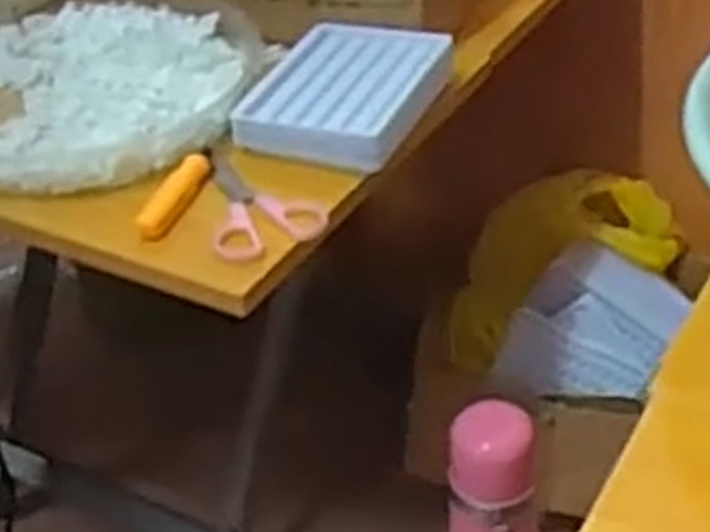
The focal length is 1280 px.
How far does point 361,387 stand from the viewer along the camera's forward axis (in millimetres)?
1214

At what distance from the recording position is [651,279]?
109.7 cm

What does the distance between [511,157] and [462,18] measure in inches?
16.87

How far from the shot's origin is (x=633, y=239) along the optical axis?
3.651ft

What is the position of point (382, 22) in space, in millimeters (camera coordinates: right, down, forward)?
(19, -160, 834)

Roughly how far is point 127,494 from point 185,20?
0.462m

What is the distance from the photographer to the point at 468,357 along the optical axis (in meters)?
1.153

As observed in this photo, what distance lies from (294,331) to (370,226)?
0.458 ft

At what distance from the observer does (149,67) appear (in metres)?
0.826

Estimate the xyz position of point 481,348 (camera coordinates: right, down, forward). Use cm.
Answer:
(11.5, 7.4, 115.4)

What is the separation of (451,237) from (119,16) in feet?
1.612

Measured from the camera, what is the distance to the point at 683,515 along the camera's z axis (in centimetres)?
52.6

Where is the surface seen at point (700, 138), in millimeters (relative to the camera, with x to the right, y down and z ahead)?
(158, -58, 576)

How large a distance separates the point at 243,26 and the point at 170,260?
205 mm

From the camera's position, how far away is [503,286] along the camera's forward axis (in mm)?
1174

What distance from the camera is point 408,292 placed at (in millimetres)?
1237

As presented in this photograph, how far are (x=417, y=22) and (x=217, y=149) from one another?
0.519ft

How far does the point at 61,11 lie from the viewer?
0.889m
